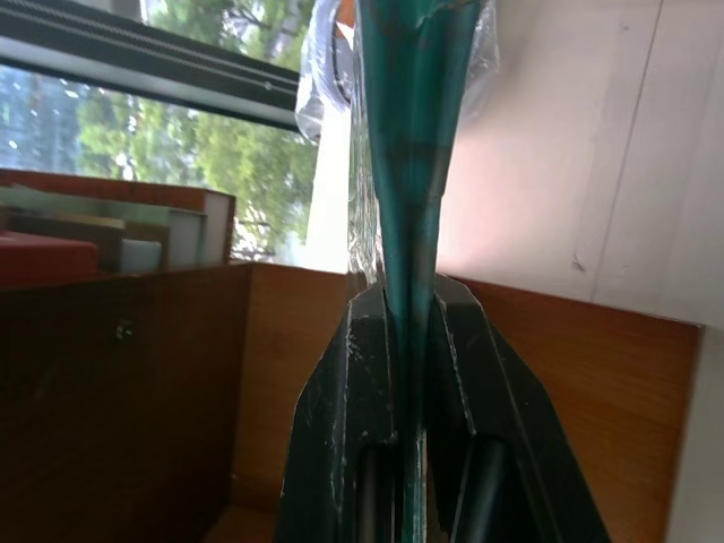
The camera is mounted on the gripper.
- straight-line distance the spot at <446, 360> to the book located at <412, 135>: 33 mm
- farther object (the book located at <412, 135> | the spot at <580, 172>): the spot at <580, 172>
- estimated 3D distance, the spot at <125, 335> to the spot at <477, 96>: 311 mm
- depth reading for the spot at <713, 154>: 236 mm
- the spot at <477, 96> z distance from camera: 361 mm
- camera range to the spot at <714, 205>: 235 mm
